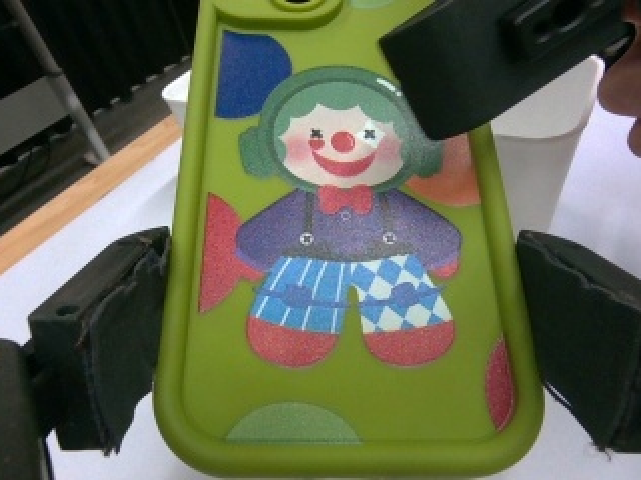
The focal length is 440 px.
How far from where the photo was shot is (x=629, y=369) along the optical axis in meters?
0.06

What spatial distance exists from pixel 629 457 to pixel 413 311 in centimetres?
17.1

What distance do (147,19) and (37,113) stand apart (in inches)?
40.19

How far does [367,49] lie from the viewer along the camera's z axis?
0.364 ft

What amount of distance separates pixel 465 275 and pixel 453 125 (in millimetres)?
30

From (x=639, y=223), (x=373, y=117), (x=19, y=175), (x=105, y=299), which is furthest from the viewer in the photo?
(x=19, y=175)

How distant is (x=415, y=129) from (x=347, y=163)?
0.73 inches

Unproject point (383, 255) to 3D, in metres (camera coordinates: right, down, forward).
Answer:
(0.013, 0.003, 0.089)

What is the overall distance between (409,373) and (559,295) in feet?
0.10

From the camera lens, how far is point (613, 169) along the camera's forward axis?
12.51 inches

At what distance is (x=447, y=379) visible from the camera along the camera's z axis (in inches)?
3.20

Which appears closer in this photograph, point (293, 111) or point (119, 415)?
point (119, 415)

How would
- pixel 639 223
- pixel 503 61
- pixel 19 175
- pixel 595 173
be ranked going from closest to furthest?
pixel 503 61
pixel 639 223
pixel 595 173
pixel 19 175

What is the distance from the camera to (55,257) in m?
0.35

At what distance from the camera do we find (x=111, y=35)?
2.11 m

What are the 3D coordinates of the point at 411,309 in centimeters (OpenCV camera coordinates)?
(1.8, 1.3, 8.5)

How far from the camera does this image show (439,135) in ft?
0.29

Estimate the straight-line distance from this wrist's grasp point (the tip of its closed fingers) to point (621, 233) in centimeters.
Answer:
24.3

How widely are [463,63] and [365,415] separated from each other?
0.07m

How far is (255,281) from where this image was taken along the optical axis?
0.281ft

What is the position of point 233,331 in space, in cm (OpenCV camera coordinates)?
(-1.7, 1.7, 8.2)

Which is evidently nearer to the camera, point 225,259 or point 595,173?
point 225,259

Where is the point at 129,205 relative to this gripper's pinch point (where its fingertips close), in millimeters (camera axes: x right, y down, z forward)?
(-180, -40, 278)

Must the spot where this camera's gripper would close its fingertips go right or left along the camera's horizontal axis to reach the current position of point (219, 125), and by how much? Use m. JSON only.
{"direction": "left", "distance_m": 0.028}

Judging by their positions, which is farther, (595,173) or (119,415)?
(595,173)

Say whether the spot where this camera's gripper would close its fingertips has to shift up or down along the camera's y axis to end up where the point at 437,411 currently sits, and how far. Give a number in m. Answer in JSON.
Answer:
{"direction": "down", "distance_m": 0.023}

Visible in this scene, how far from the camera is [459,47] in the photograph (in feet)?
0.26
